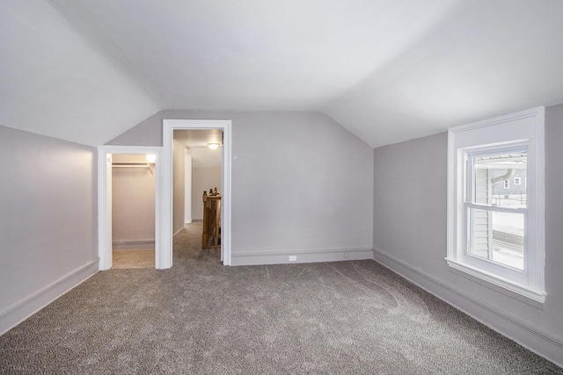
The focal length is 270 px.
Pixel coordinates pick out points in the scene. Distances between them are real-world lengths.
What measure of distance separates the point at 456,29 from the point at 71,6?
2.38 meters

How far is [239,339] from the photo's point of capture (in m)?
2.19

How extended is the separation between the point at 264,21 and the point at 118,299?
3050 millimetres

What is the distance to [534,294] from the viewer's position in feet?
6.63

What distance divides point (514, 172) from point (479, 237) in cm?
73

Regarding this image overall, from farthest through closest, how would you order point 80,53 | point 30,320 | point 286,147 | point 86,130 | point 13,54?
point 286,147
point 86,130
point 30,320
point 80,53
point 13,54

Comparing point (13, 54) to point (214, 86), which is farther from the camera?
point (214, 86)

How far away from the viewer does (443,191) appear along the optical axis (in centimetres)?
296

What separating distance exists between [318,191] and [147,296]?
267cm

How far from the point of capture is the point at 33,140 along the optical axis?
258cm

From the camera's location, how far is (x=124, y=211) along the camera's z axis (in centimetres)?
498

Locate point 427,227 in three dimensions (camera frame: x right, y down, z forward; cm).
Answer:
(174, 48, 321)

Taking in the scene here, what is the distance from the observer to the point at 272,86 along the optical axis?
3.03m

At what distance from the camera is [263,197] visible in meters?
4.09

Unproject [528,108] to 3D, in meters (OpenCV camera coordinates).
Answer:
(1.88, -0.60, 2.05)

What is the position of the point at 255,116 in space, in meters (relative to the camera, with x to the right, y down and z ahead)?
(-0.39, -1.08, 4.07)

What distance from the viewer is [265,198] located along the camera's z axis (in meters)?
4.09

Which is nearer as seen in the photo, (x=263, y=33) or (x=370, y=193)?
(x=263, y=33)

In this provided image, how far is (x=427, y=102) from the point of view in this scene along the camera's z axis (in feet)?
8.47

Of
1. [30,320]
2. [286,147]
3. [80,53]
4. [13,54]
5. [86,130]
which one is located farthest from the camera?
[286,147]

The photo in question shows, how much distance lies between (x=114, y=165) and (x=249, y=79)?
3.48 meters

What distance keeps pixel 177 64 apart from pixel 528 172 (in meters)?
3.07

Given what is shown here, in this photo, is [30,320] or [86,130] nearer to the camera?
[30,320]
